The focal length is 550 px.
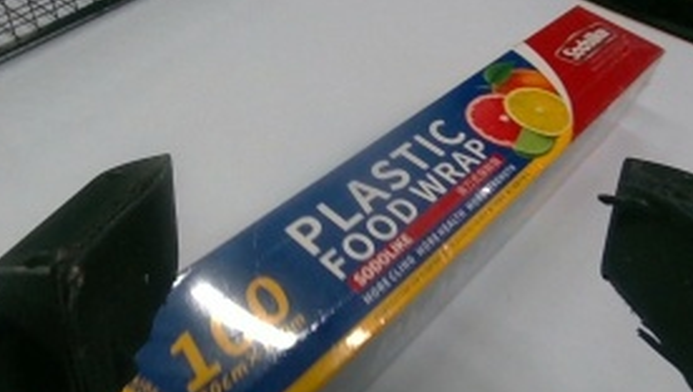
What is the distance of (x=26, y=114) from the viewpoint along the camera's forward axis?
25.8 cm

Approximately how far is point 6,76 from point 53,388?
10.37 inches

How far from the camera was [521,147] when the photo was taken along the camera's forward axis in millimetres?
214

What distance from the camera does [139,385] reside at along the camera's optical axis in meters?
0.135

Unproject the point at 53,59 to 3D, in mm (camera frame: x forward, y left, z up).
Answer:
(286, 158, 74)

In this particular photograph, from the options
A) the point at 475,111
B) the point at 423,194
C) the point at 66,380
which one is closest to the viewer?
the point at 66,380

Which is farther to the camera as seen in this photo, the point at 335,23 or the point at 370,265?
the point at 335,23

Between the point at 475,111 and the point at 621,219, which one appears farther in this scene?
the point at 475,111

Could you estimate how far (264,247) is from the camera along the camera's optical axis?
0.548 ft

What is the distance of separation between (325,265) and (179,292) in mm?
42

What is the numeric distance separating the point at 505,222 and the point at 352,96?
124 mm

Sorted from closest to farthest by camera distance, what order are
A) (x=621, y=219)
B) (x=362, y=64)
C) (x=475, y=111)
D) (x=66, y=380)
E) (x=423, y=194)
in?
(x=66, y=380) < (x=621, y=219) < (x=423, y=194) < (x=475, y=111) < (x=362, y=64)

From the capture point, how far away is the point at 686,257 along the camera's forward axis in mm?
76

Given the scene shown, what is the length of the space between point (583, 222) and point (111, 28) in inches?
10.94

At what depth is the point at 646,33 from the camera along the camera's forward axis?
39.2 centimetres

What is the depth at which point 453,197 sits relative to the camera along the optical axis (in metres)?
0.190

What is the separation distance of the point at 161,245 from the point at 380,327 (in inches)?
3.41

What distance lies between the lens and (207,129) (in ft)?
0.883

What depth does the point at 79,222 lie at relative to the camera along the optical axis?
7.0 cm

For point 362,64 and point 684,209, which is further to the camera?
point 362,64

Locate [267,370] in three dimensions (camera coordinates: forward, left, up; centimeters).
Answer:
(14.3, 2.0, -4.5)

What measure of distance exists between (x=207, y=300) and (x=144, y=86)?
0.170m

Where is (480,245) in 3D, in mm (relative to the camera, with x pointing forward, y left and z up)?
(201, -49, -18)
